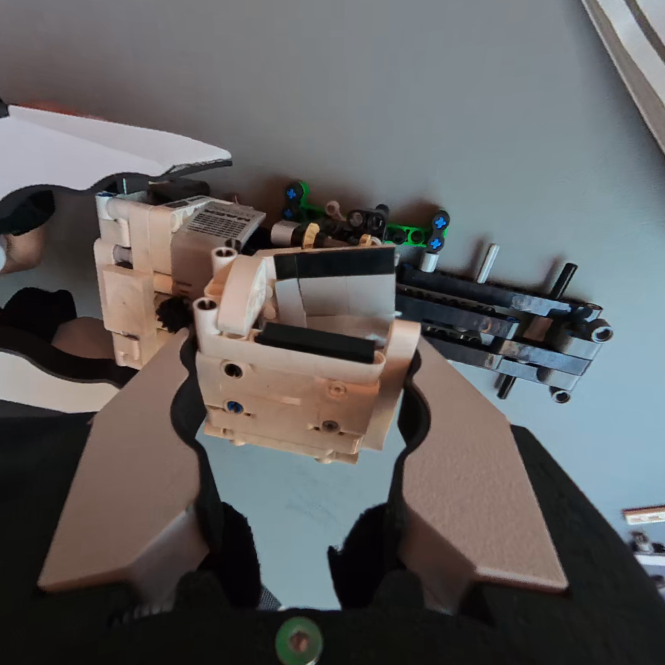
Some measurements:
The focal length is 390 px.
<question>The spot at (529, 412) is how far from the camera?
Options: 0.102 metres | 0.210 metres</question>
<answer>0.210 metres</answer>
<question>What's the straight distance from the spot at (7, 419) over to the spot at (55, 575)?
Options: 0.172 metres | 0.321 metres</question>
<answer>0.321 metres</answer>
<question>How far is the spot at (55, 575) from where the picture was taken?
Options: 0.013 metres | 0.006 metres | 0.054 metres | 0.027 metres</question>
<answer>0.054 metres</answer>
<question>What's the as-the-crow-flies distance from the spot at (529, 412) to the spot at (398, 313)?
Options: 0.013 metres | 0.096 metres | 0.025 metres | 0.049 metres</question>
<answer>0.096 metres</answer>
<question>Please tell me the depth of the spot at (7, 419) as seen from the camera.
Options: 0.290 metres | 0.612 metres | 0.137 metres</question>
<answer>0.290 metres</answer>
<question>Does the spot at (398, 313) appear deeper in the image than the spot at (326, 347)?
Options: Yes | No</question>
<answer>Yes</answer>
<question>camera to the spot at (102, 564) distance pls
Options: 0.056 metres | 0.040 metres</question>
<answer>0.056 metres</answer>
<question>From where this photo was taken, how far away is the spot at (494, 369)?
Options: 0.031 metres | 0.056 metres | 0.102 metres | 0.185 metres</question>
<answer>0.185 metres</answer>
